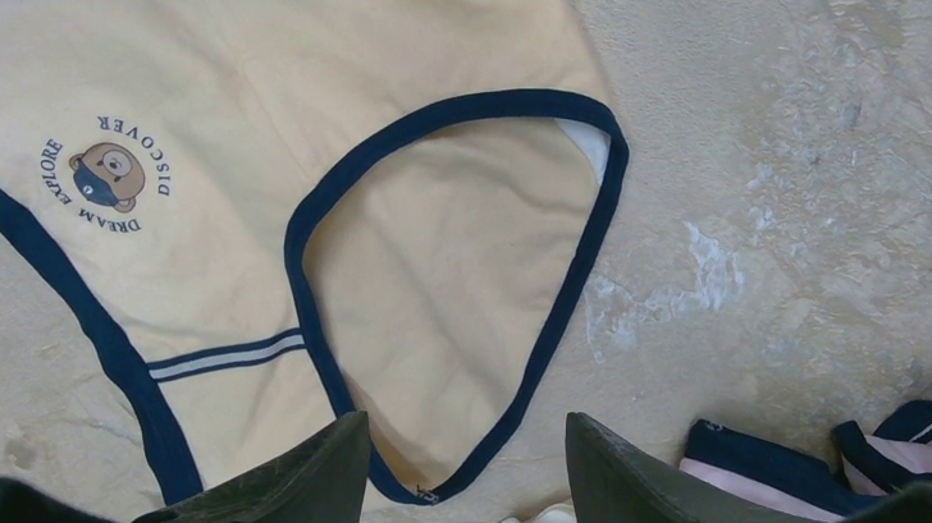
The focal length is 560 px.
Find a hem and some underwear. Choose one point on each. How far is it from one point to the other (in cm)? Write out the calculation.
Hem: at (515, 102), depth ≈ 18.1 cm
Underwear: at (293, 163), depth ≈ 18.9 cm
Gap in the image plane ≈ 7.7 cm
Depth gap = 18.9 - 18.1 = 0.8 cm
Straight-line distance = sqrt(gap in the image plane^2 + depth gap^2) = sqrt(7.7^2 + 0.8^2) = 7.7 cm
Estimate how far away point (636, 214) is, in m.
0.189
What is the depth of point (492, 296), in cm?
19.8
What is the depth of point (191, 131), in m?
0.188
